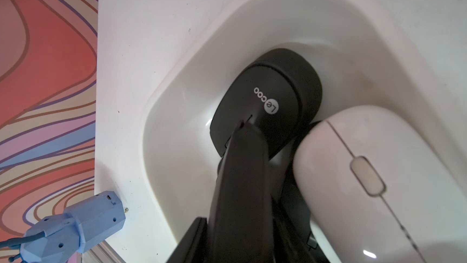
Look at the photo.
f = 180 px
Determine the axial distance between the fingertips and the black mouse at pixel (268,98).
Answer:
Approx. 5.0cm.
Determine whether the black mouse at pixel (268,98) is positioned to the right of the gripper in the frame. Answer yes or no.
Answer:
Yes.
